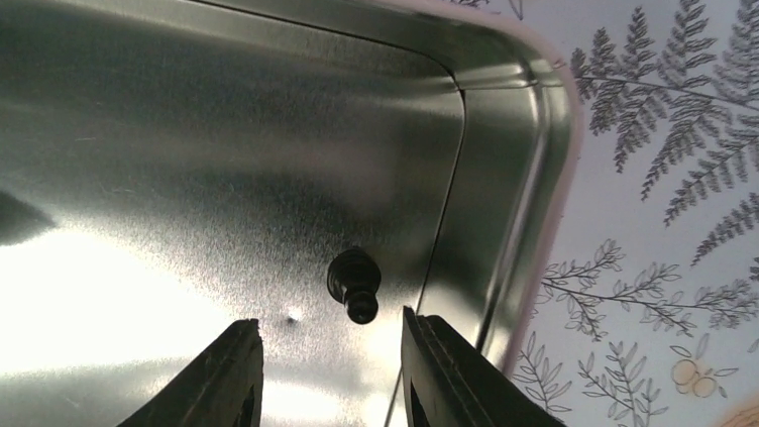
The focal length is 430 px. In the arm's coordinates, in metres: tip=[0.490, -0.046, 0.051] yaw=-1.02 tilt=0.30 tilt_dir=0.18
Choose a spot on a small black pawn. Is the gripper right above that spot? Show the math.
Small black pawn: pixel (353, 270)
Spot straight below the gripper: (331, 290)
Error right in the picture ≈ 0.007 m
Error up in the picture ≈ 0.005 m
Picture right, in the arm's axes = (cos(yaw), sin(yaw)) = (cos(-1.02), sin(-1.02)) = (0.523, -0.852)
Picture up, in the arm's axes = (-sin(yaw), cos(yaw)) = (0.852, 0.523)
Move = error right * picture right + error up * picture up = 0.007 * (0.523, -0.852) + 0.005 * (0.852, 0.523) = (0.008, -0.003) m
New position = tip + move = (0.490, -0.046) + (0.008, -0.003) = (0.498, -0.049) m
Distance to move = sqrt(0.008^2 + (-0.003)^2) = 0.009 m
Lined up (within 0.02 m)? 0.009 < 0.02, so yes
